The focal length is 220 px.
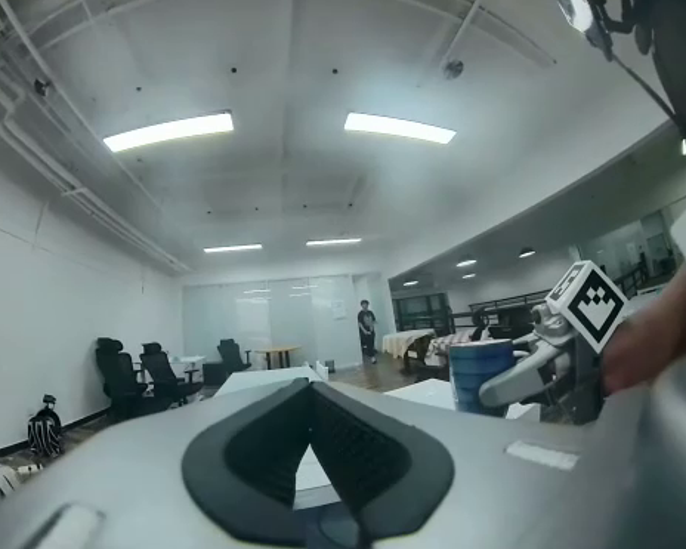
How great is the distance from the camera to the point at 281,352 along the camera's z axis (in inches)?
190.62

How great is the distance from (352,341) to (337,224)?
3.202 meters

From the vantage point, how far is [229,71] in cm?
172.4

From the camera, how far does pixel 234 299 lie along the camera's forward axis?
539.6 cm

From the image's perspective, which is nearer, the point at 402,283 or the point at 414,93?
the point at 414,93

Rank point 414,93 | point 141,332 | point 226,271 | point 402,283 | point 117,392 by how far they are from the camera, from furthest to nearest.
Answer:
1. point 402,283
2. point 226,271
3. point 141,332
4. point 414,93
5. point 117,392

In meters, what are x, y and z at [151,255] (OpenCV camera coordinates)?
(-3.790, -0.395, 3.473)

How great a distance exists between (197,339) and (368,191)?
18.501 ft

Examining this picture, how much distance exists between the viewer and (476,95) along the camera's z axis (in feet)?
7.906

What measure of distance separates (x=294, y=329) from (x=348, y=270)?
221.5cm

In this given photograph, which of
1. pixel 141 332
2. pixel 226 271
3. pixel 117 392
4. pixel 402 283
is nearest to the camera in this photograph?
pixel 117 392

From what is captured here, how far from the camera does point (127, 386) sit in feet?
5.749

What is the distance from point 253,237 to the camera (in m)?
5.572

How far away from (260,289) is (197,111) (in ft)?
14.345

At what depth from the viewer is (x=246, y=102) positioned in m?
2.195

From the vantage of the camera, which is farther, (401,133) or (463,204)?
(463,204)

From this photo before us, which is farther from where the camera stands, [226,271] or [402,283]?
[402,283]

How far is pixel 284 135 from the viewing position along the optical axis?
2.920 metres

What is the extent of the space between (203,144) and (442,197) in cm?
422.3

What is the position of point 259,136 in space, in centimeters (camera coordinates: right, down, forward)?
(-117.5, -205.2, 283.0)

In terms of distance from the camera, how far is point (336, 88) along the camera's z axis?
7.493 ft

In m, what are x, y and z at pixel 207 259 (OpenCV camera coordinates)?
(-3.702, -0.416, 5.430)

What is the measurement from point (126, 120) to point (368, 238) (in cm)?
595.5
